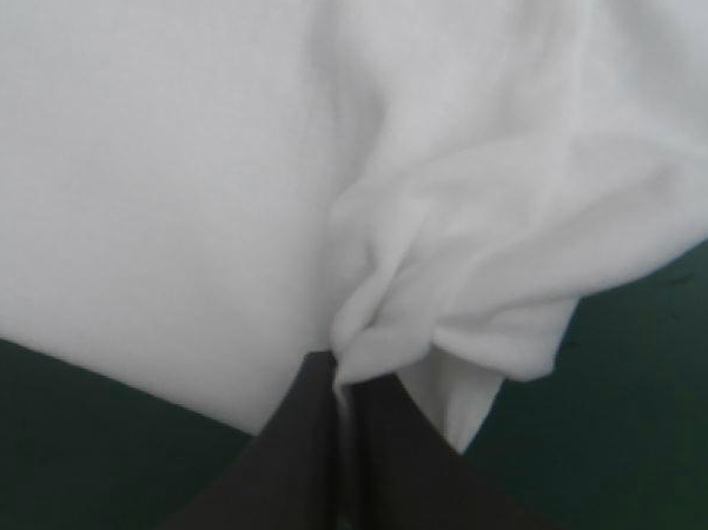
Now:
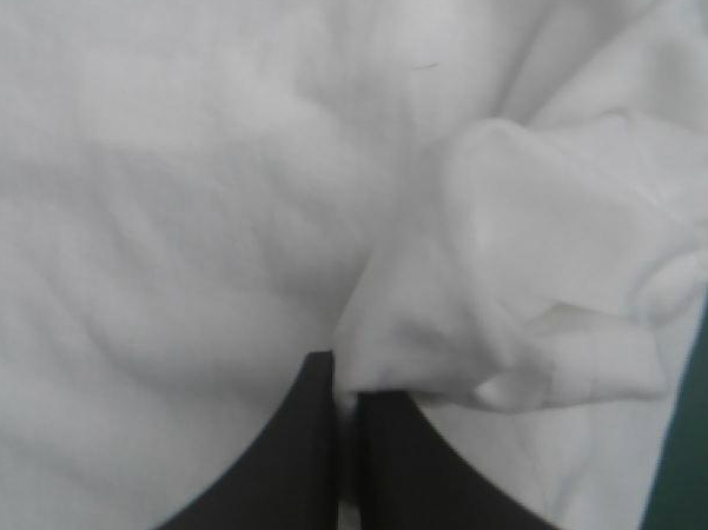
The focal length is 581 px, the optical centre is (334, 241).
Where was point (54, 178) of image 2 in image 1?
out of view
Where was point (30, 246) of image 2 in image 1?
out of view
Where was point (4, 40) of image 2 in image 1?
out of view
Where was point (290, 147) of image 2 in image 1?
out of view
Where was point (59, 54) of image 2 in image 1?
out of view
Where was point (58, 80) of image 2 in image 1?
out of view
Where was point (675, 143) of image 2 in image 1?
out of view
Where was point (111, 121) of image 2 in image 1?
out of view
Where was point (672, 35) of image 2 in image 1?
out of view
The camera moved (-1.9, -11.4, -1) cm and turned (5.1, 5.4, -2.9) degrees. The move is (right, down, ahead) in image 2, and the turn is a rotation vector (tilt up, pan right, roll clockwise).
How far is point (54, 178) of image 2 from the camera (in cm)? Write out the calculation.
In image 1: out of view, so can't triangulate
Estimated depth ≈ 16.9 cm
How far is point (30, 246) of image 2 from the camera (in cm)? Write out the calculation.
In image 1: out of view, so can't triangulate
Estimated depth ≈ 17.2 cm
